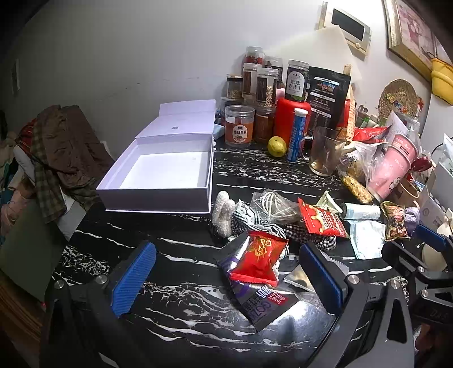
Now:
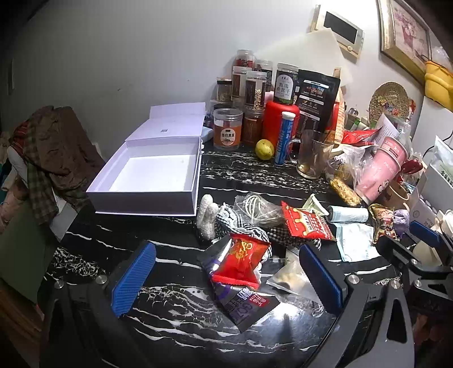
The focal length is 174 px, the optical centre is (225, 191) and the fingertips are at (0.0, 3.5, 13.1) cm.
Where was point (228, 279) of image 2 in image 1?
[247, 278]
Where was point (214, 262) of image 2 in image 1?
[232, 260]
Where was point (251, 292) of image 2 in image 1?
[270, 290]
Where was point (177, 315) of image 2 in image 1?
[192, 315]
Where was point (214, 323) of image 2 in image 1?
[231, 322]
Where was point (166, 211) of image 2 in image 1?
[180, 208]
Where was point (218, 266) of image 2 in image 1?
[236, 264]
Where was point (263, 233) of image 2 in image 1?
[280, 230]
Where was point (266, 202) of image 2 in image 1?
[283, 199]
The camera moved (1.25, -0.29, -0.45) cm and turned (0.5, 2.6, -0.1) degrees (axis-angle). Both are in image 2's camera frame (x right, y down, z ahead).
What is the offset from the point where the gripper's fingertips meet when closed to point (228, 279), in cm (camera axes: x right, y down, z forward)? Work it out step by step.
Match in image 1: (247, 278)
Lens distortion: too large to triangulate
Estimated depth ≈ 18.0 cm
Right of the camera ≈ 0.3 cm
Down from the camera ≈ 10.1 cm
From the fingertips = (right, down, depth) − fingertips = (0.3, 10.1, 18.0) − (0.0, 3.5, 13.1) = (0.3, 6.6, 4.9) cm
Between the fingers? no
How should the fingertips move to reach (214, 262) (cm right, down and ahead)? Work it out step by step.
Match in image 1: (232, 260)
Lens distortion: too large to triangulate
Estimated depth ≈ 19.6 cm
Right of the camera ≈ -1.3 cm
Down from the camera ≈ 8.5 cm
From the fingertips = (right, down, depth) − fingertips = (-1.3, 8.5, 19.6) − (0.0, 3.5, 13.1) = (-1.3, 5.0, 6.5) cm
Between the fingers? no
